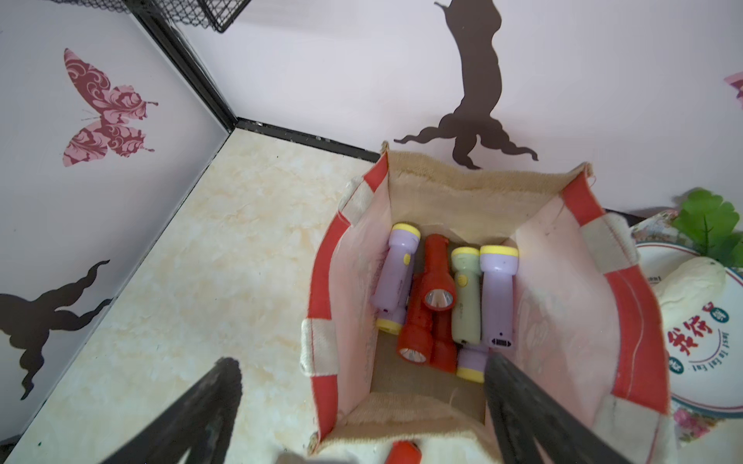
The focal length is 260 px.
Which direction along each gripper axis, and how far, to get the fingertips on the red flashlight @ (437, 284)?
9.7cm right / 13.1cm down / 21.1cm forward
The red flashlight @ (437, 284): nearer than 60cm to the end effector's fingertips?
yes
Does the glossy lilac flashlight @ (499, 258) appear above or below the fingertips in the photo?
above
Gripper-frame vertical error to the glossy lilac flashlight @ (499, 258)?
10.3cm down
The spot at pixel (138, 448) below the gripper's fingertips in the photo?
yes
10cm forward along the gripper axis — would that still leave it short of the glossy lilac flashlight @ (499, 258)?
yes
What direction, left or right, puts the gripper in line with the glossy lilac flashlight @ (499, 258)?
right
